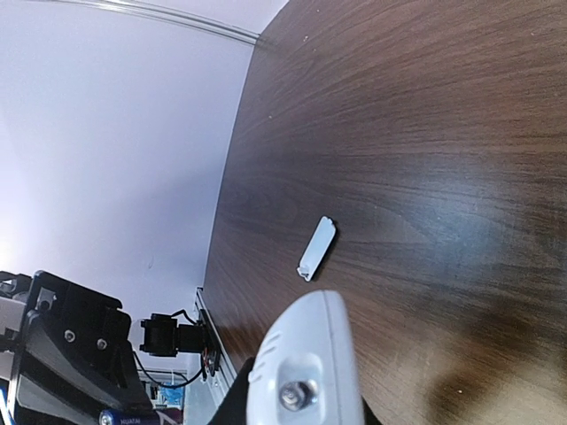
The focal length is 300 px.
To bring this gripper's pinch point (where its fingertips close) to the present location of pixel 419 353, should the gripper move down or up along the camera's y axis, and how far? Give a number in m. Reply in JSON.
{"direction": "down", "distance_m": 0.030}

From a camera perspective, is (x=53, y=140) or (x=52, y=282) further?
(x=53, y=140)

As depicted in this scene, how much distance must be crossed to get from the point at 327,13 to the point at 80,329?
0.437 meters

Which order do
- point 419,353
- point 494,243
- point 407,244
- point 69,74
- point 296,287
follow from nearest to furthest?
point 494,243 < point 419,353 < point 407,244 < point 296,287 < point 69,74

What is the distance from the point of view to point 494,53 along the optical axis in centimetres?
13.2

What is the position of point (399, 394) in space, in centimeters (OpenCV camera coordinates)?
(7.0, 11.6, 15.7)

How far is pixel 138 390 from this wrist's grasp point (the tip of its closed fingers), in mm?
77

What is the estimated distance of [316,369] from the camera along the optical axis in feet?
0.213

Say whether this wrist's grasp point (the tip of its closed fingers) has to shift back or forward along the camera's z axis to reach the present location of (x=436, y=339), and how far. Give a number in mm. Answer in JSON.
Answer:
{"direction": "forward", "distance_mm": 53}

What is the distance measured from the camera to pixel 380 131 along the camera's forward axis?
22.4cm

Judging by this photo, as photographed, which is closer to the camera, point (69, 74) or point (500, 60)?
point (500, 60)

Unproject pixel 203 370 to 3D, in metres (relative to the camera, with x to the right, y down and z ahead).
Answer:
(-0.191, 0.362, 0.597)

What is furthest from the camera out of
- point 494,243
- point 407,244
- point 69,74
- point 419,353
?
point 69,74

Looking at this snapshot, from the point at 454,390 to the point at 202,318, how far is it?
613 millimetres

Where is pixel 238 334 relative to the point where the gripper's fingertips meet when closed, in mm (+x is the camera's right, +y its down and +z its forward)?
(-77, 137, 344)

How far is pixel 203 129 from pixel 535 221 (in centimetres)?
75.9

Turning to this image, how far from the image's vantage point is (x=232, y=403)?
0.211 feet

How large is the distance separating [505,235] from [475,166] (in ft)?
0.141

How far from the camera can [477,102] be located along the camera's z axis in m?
0.144

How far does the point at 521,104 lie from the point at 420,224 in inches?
3.75

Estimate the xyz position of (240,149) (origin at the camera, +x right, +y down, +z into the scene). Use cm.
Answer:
(-9.8, -12.8, 61.5)

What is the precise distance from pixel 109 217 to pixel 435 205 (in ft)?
2.429

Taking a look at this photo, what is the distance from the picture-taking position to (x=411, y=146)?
191 millimetres

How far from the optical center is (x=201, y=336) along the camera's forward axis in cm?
57.5

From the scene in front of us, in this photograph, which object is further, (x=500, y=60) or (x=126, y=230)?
(x=126, y=230)

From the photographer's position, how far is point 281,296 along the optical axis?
0.331 meters

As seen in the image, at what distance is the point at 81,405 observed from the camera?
3.46 inches
